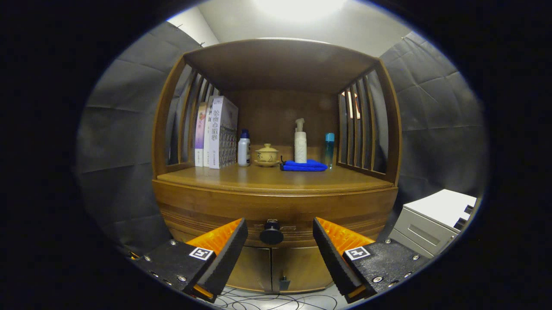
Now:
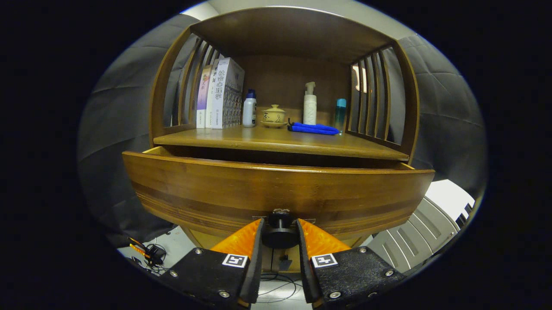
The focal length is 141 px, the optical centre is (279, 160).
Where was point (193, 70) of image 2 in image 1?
[190, 106]
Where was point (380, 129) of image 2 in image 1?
[366, 159]
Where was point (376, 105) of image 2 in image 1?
[362, 134]
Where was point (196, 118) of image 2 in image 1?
[195, 156]
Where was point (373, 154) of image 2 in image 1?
[357, 190]
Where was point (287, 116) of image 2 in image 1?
[279, 154]
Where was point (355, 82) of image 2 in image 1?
[342, 112]
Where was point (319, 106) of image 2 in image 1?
[309, 141]
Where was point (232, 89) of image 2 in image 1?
[227, 129]
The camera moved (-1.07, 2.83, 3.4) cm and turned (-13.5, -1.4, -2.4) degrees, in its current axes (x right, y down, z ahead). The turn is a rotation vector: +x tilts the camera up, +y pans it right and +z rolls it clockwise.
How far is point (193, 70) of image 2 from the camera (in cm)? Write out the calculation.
In image 1: (190, 106)
Lens distortion: too large to triangulate
Depth by eye ≈ 26.3 cm
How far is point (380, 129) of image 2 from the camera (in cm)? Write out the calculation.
In image 1: (366, 159)
Lens distortion: too large to triangulate
Depth by eye ≈ 32.1 cm
